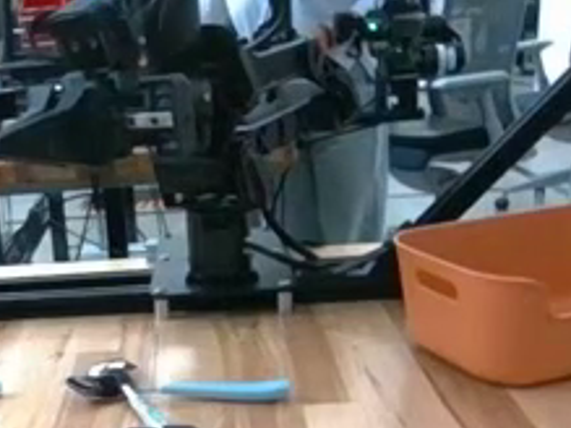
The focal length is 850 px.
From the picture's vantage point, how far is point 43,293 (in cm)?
75.7

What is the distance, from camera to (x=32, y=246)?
2294 mm

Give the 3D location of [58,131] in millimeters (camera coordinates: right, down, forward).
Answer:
(-154, -57, 570)

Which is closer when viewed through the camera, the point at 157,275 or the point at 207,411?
the point at 207,411

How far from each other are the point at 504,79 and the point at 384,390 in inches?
120.61

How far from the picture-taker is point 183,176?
2.336 feet

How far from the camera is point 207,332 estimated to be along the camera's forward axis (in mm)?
691

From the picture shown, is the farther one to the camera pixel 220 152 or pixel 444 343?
pixel 220 152

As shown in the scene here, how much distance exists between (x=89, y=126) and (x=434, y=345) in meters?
0.288

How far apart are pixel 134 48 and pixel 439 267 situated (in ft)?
0.847

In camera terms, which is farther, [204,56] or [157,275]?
[157,275]

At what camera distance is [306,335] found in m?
0.687

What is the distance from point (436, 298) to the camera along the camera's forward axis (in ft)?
2.010

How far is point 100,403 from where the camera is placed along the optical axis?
56.5cm

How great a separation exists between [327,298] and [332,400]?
0.659 feet

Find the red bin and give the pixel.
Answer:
(569, 290)

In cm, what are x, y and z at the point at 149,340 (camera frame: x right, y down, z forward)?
(-11.0, 10.3, 68.1)

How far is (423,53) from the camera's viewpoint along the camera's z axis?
176.8cm
